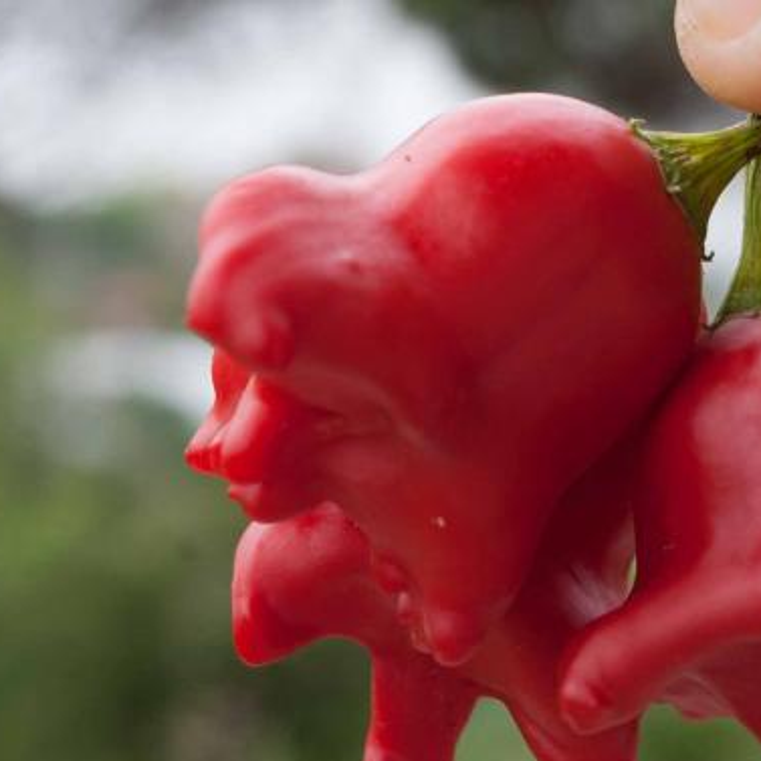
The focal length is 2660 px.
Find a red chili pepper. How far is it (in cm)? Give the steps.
Location: (451, 338)
Edges: (285, 515), (624, 124)
Span in the image = √((624 − 285)² + (515 − 124)²) = 517 px
Real span ≈ 4.2 cm
Depth = focal length × real span ÷ span in the image = 2660 × 4.2 ÷ 517 = 21.6 cm
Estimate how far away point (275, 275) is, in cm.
20.3
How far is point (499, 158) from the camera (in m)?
0.216
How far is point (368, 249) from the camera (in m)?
0.210
